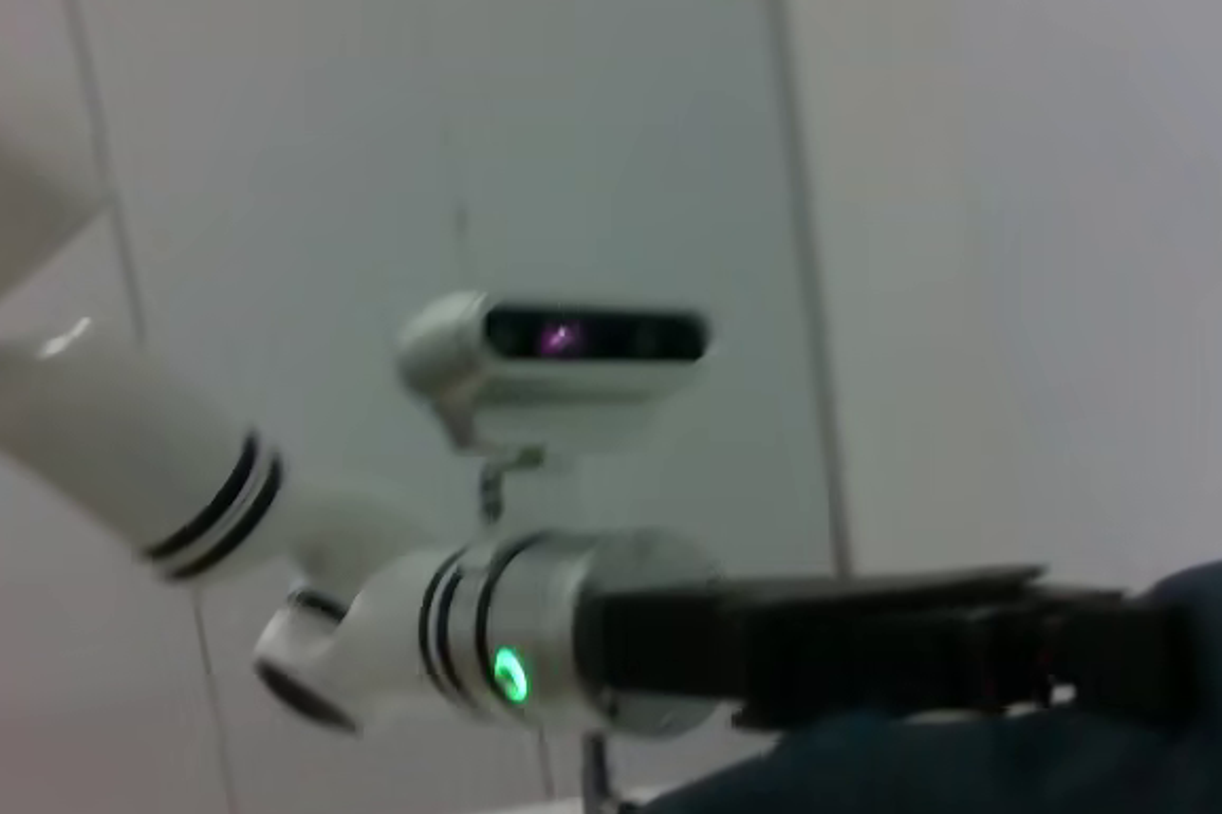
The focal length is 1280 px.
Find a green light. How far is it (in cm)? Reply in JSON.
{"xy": [510, 671], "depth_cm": 35.9}
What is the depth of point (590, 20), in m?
1.416
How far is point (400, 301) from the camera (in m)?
1.459
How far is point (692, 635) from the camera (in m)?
0.300
